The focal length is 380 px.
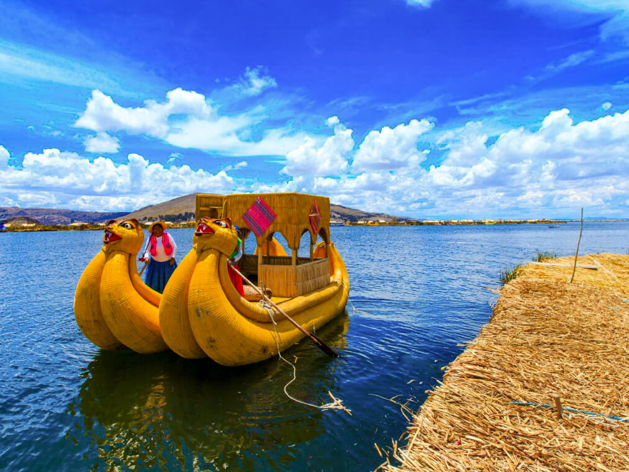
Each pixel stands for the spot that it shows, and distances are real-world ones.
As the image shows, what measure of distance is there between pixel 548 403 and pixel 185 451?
540cm

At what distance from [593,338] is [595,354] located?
111 cm

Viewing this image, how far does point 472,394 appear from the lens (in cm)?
590

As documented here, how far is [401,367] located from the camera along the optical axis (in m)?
9.60

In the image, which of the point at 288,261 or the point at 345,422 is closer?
the point at 345,422

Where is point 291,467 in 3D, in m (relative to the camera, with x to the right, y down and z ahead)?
(-0.35, 3.40, 5.64)

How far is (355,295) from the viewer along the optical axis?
19.0 m

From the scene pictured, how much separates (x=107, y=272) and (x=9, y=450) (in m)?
3.31

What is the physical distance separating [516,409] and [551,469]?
1278 millimetres

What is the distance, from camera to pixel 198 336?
24.1 feet

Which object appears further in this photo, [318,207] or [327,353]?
[318,207]

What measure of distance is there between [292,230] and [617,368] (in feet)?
24.9

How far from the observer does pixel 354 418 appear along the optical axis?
6996 mm

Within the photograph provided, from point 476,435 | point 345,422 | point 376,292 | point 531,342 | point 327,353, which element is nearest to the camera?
point 476,435

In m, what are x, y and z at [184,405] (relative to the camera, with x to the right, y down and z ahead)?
(-2.51, 3.25, 7.26)

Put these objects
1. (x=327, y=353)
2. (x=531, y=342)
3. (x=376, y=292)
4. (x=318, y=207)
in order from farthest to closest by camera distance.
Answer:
(x=376, y=292) > (x=318, y=207) > (x=327, y=353) > (x=531, y=342)

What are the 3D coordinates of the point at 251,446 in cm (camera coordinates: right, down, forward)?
(-102, 335, 606)

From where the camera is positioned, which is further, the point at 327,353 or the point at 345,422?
the point at 327,353

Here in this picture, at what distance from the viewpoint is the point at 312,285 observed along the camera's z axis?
12.0 metres

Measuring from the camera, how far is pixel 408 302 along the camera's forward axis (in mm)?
17186

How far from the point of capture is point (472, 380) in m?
6.46

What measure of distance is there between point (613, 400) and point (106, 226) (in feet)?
31.2

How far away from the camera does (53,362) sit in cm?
967
